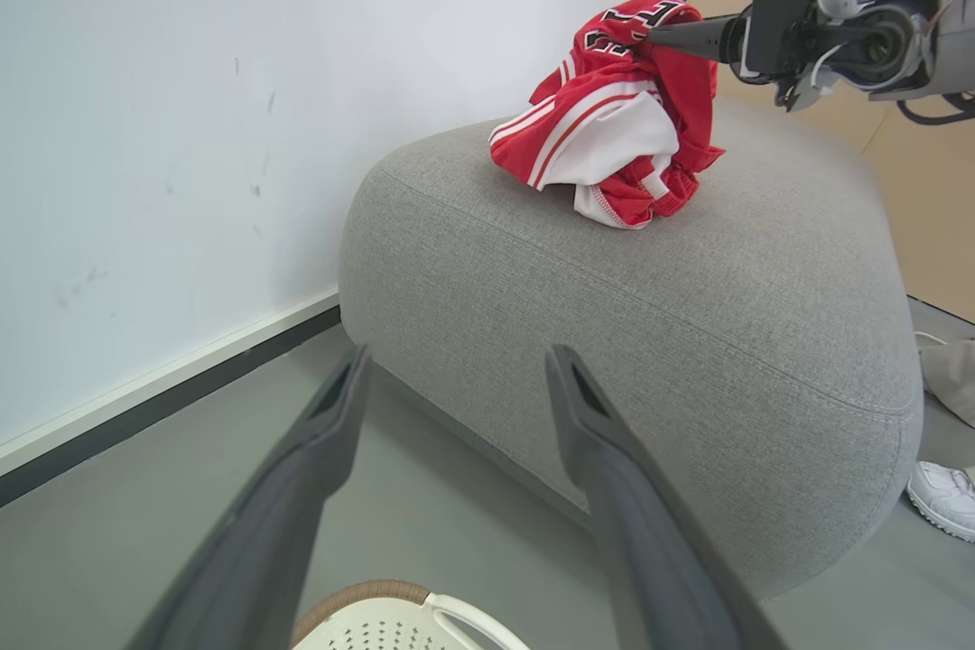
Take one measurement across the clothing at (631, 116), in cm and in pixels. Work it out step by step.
Physical size ≈ 15.8 cm
Endpoints: (564, 59), (697, 173)
Size in pixels = √((697 - 564)² + (173 - 59)²) = 175 px
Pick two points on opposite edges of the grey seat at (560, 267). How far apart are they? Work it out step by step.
Physical size ≈ 50.9 cm
Endpoints: (361, 183), (922, 420)
Size in pixels = √((922 - 361)² + (420 - 183)²) = 609 px
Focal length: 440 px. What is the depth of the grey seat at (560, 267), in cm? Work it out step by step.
Distance from the camera = focal length × physical size / size in pixels = 440 × 50.9 / 609 = 36.8 cm
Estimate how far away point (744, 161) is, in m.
0.516
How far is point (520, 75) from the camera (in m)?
0.767
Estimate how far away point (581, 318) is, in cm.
35.3
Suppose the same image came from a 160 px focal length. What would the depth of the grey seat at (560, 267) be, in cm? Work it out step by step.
Distance from the camera = focal length × physical size / size in pixels = 160 × 50.9 / 609 = 13.4 cm
